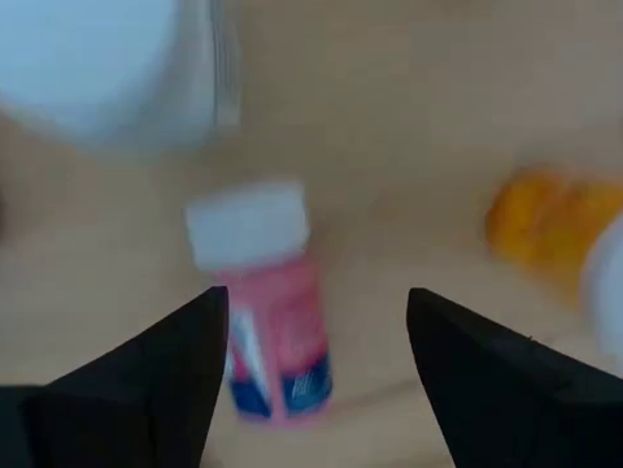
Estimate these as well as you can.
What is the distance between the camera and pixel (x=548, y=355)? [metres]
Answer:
Approx. 0.072m.
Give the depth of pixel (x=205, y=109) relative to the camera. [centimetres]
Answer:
Approx. 8.7cm.
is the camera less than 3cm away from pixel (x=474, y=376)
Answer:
No.
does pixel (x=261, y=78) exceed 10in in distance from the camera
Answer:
No.
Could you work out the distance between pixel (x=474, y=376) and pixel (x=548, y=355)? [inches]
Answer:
Approx. 0.5in.
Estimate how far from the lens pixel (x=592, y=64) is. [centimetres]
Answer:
Approx. 14.1cm.
